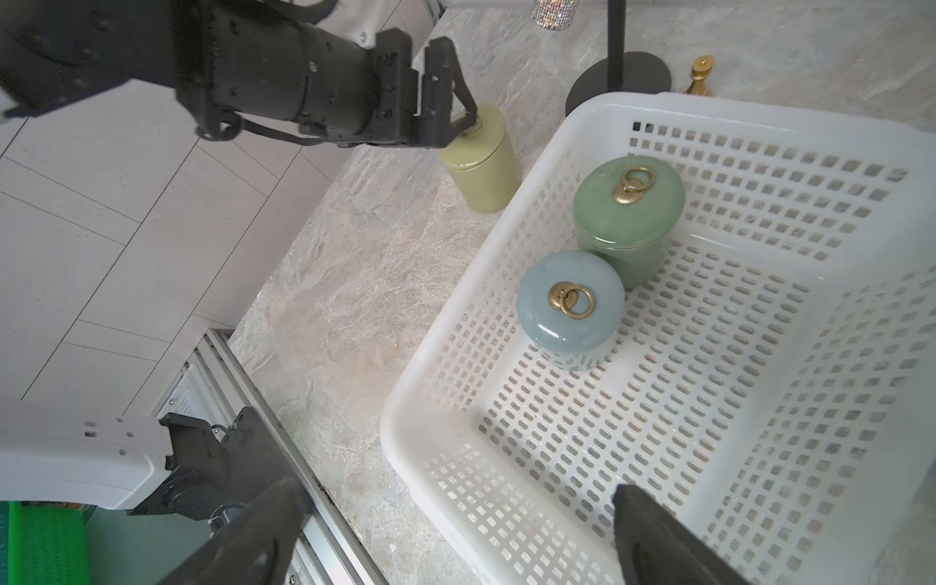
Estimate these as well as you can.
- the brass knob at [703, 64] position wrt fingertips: 24.1cm right, then 14.3cm up, then 32.7cm forward
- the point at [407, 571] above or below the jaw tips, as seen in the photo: below
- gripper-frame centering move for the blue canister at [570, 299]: 8.7cm right, then 2.0cm down
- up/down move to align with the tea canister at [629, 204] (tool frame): 4.0cm up
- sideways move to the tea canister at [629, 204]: 13.3cm right
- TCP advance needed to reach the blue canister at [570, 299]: 16.6cm
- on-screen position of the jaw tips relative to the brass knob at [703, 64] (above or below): below
